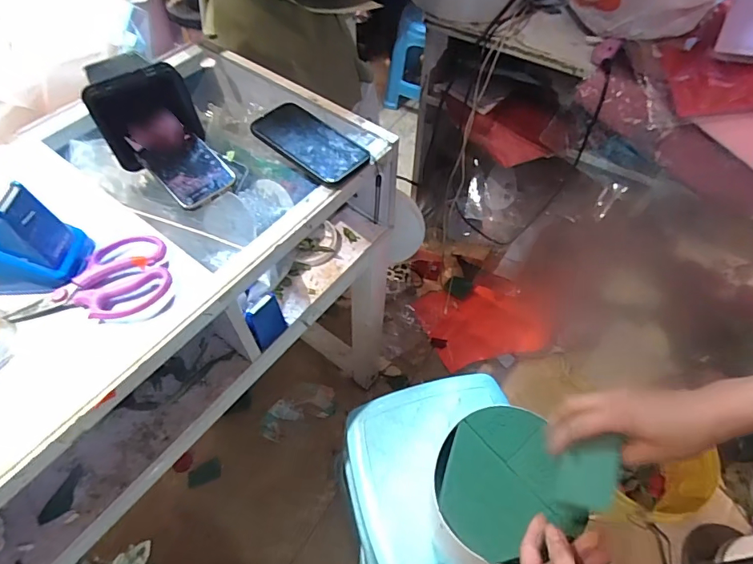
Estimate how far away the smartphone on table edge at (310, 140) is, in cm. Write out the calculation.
Edges: (263, 115), (354, 173)
Physical size across the line of sight ≈ 14.0 cm
Size in pixels = √((354 - 263)² + (173 - 115)²) = 108 px
Focal length ≈ 450 px
Distance = focal length × physical size / size in pixels = 450 × 14.0 / 108 = 58.3 cm
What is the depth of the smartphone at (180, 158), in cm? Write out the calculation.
Edges: (140, 118), (215, 197)
Physical size across the line of sight ≈ 13.2 cm
Size in pixels = √((215 - 140)² + (197 - 118)²) = 109 px
Distance = focal length × physical size / size in pixels = 450 × 13.2 / 109 = 54.5 cm
